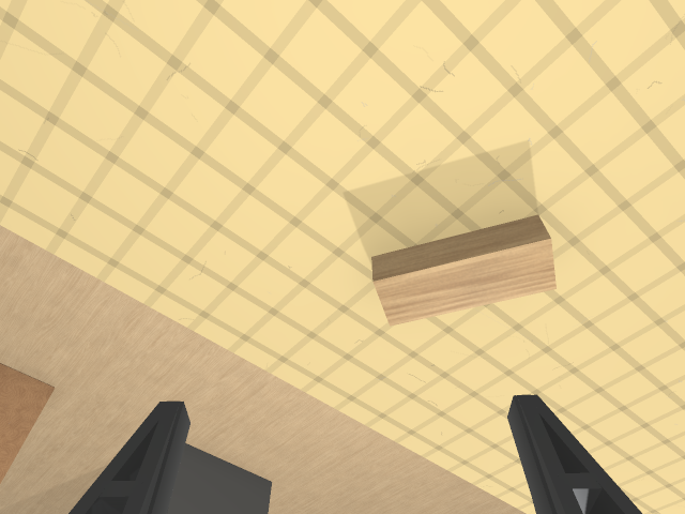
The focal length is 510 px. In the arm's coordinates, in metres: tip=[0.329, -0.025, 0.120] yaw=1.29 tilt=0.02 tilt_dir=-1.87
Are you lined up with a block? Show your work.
Block: at (465, 271)
Where the gripper would land: (349, 250)
Offset right in the image ≈ 0.032 m
Offset up in the image ≈ 0.001 m
Image right, in the arm's axes = (cos(yaw), sin(yaw)) = (cos(1.29), sin(1.29)) = (0.277, 0.961)
Image up, in the arm's axes = (-sin(yaw), cos(yaw)) = (-0.961, 0.277)
Move = offset right × image right + offset up × image up = 0.032 × (0.277, 0.961) + 0.001 × (-0.961, 0.277) = (0.008, 0.031) m
Target = tip + move = (0.329, -0.025) + (0.008, 0.031) = (0.337, 0.006) m
Length of the move = √(0.008² + 0.031²) = 0.032 m
Lined up (within 0.02 m)? 0.032 ≥ 0.02, so no
